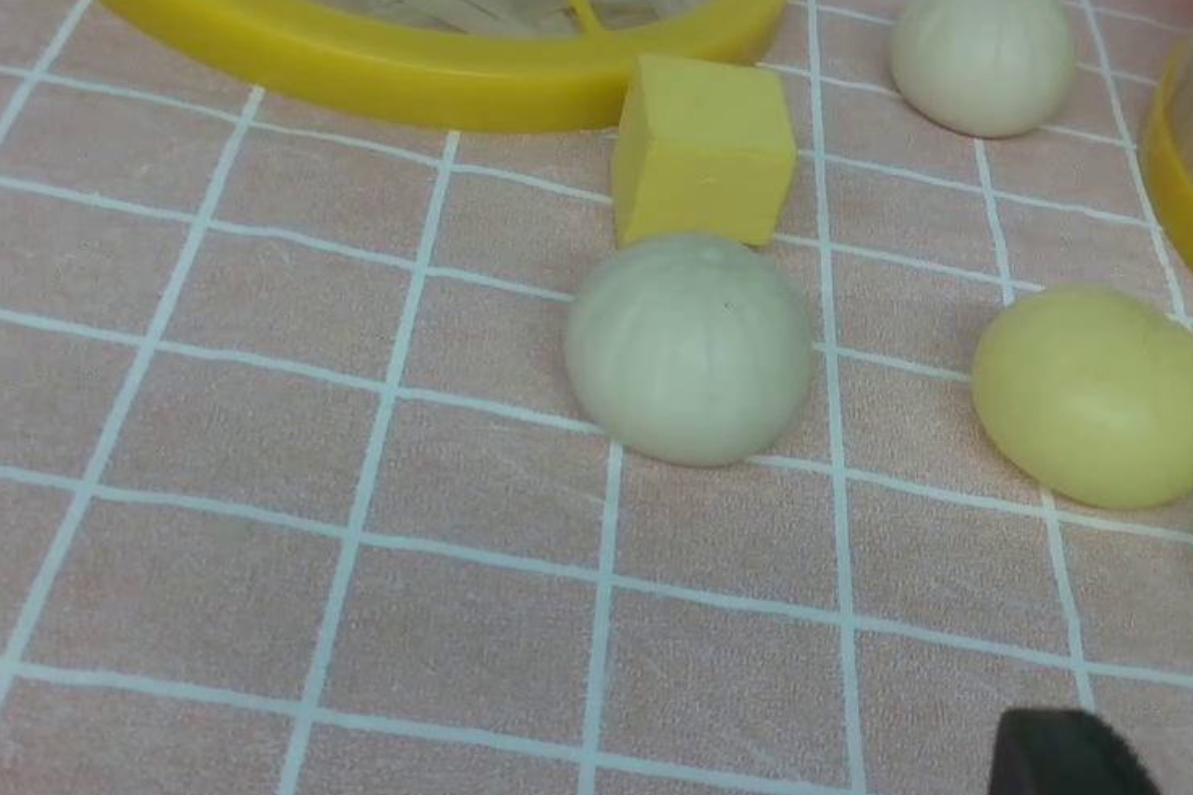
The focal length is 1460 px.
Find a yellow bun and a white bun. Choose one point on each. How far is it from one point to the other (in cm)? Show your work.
Yellow bun: at (1101, 396), depth ≈ 31.3 cm
White bun: at (691, 348), depth ≈ 29.2 cm
Difference across the image ≈ 8.9 cm
Depth difference = 31.3 - 29.2 = 2.1 cm
Distance = sqrt(difference across the image^2 + depth difference^2) = sqrt(8.9^2 + 2.1^2) = 9.1 cm
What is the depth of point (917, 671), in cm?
28.8
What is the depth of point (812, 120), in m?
0.42
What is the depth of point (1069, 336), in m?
0.32
